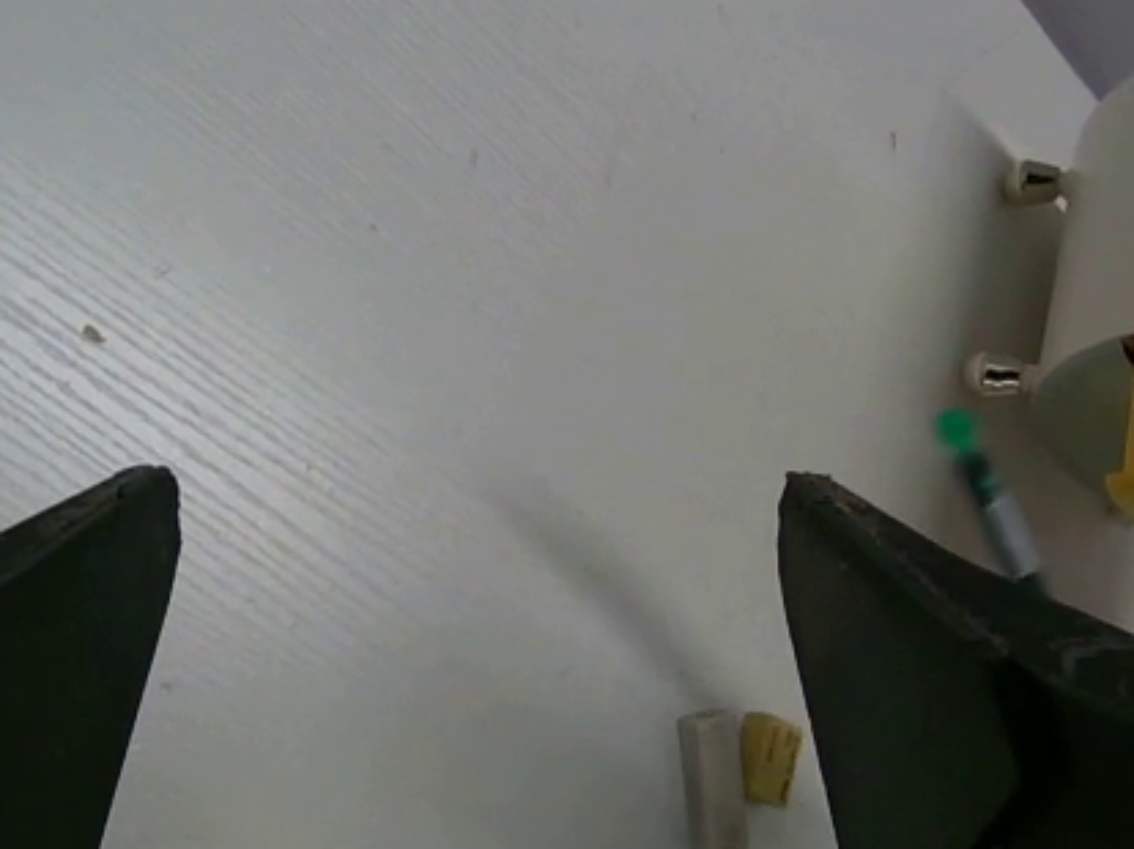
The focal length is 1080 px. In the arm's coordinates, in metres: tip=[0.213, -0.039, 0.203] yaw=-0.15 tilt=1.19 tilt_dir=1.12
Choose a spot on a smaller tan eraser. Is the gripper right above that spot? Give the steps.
Smaller tan eraser: at (771, 746)
Where the gripper would land: (86, 545)
Error right in the image ≈ 0.262 m
Error up in the image ≈ -0.070 m
Image right, in the arm's axes = (cos(yaw), sin(yaw)) = (cos(-0.15), sin(-0.15)) = (0.989, -0.149)
Image up, in the arm's axes = (-sin(yaw), cos(yaw)) = (0.149, 0.989)
Move = error right * image right + error up * image up = 0.262 * (0.989, -0.149) + (-0.070) * (0.149, 0.989) = (0.249, -0.108) m
Goal = tip + move = (0.213, -0.039) + (0.249, -0.108) = (0.462, -0.147) m
Distance to move = sqrt(0.249^2 + (-0.108)^2) = 0.271 m
Lined up (within 0.02 m)? 0.271 >= 0.02, so no
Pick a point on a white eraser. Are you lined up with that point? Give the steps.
White eraser: at (716, 809)
Where the gripper would land: (86, 545)
Error right in the image ≈ 0.232 m
Error up in the image ≈ -0.091 m
Image right, in the arm's axes = (cos(yaw), sin(yaw)) = (cos(-0.15), sin(-0.15)) = (0.989, -0.149)
Image up, in the arm's axes = (-sin(yaw), cos(yaw)) = (0.149, 0.989)
Move = error right * image right + error up * image up = 0.232 * (0.989, -0.149) + (-0.091) * (0.149, 0.989) = (0.216, -0.125) m
Goal = tip + move = (0.213, -0.039) + (0.216, -0.125) = (0.429, -0.164) m
Distance to move = sqrt(0.216^2 + (-0.125)^2) = 0.250 m
Lined up (within 0.02 m)? 0.250 >= 0.02, so no
